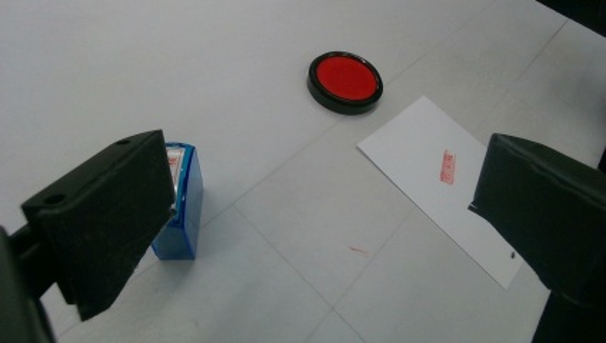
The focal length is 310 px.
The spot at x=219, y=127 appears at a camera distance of 24 cm.
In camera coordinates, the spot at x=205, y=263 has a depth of 18 cm.
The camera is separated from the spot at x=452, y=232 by 23 cm.
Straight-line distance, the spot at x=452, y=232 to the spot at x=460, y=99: 15 cm.
